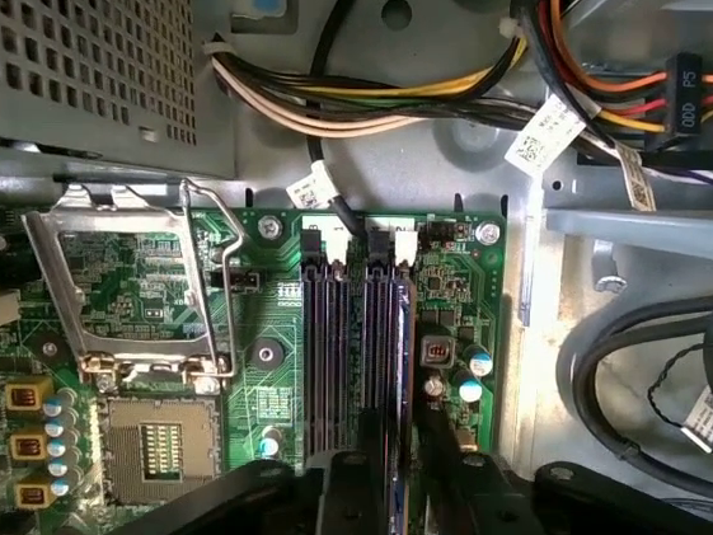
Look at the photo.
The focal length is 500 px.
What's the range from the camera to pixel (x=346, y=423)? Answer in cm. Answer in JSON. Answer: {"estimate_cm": 16.8}
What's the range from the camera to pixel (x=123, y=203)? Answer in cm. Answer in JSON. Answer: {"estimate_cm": 13.8}
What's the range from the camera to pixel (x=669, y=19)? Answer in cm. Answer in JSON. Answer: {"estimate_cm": 11.5}
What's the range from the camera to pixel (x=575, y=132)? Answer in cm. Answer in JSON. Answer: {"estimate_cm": 13.5}
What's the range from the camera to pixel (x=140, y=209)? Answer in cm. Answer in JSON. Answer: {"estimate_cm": 13.9}
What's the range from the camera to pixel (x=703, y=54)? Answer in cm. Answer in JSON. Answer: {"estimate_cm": 13.8}
